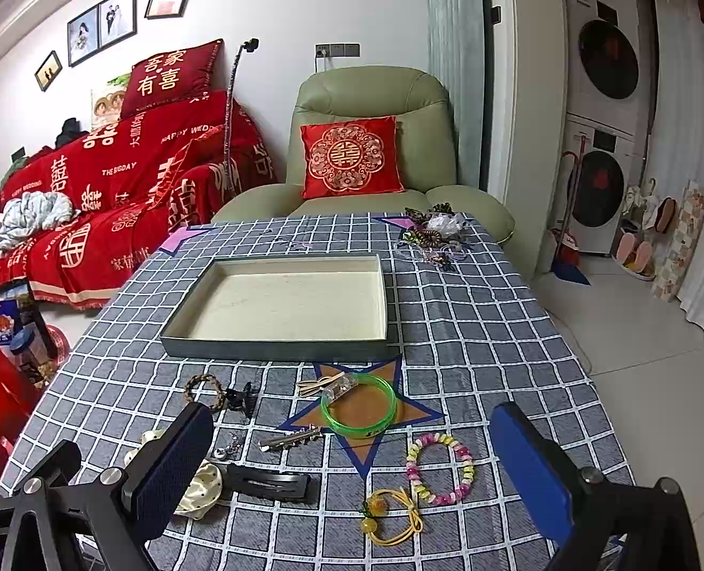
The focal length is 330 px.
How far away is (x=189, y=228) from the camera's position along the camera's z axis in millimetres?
796

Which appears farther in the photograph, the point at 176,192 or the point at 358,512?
the point at 176,192

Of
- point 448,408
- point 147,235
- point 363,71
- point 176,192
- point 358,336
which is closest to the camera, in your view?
point 448,408

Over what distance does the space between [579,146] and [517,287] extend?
1397 millimetres

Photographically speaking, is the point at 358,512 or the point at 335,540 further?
the point at 358,512

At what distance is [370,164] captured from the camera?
1269 mm

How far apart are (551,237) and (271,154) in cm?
170.6

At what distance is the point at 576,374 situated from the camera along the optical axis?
1.096 feet

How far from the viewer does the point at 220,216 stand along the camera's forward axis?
3.396 feet

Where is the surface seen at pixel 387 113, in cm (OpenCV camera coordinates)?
(16.3, -80.9, 138.0)

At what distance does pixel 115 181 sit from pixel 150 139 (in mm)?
359

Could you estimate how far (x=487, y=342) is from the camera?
0.40m

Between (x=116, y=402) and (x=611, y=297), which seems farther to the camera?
(x=611, y=297)

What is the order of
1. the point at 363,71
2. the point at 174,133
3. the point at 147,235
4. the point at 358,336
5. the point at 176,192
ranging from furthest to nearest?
the point at 174,133, the point at 363,71, the point at 147,235, the point at 176,192, the point at 358,336

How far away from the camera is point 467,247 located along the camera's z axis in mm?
635

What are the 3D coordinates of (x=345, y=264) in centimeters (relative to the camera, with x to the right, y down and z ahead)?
(-1.1, -3.6, 54.7)

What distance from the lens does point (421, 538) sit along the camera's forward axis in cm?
20.4

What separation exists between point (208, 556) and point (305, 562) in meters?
0.08

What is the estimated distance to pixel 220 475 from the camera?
245 millimetres

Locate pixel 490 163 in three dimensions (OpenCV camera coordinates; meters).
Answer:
(0.663, -0.599, 1.414)

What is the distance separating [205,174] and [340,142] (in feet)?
1.85

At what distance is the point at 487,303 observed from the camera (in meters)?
0.47

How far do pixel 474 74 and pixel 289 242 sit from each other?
124.5cm
